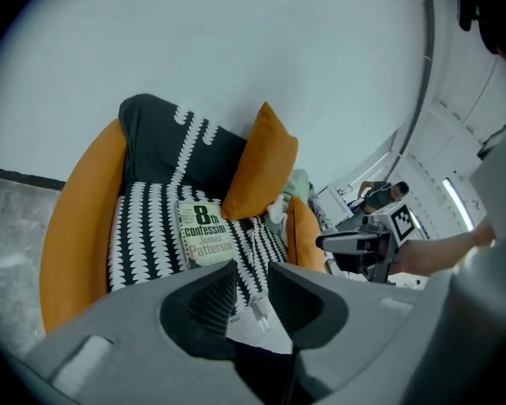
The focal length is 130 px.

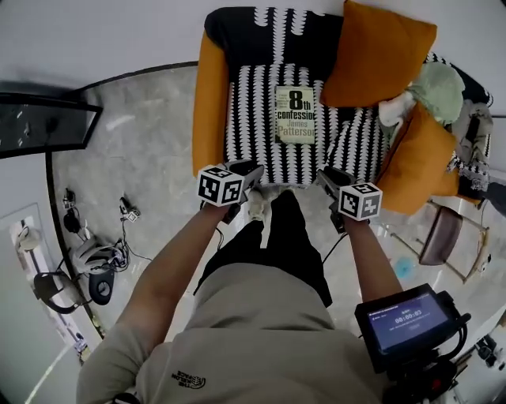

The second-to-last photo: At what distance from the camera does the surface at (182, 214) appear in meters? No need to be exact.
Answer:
Approx. 0.42 m
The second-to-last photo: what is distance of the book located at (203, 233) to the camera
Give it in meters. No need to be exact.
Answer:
Approx. 0.43 m
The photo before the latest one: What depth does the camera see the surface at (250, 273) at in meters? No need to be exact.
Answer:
Approx. 0.48 m
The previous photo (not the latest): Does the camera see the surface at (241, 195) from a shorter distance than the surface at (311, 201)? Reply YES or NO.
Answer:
YES
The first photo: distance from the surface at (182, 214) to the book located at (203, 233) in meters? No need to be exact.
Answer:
Approx. 0.09 m
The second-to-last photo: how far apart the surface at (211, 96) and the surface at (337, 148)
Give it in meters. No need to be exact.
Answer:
Approx. 1.07 m
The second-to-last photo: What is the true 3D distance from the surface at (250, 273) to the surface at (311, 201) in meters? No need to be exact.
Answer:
Approx. 1.02 m
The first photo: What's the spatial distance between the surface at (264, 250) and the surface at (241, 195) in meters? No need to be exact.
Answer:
Approx. 0.29 m
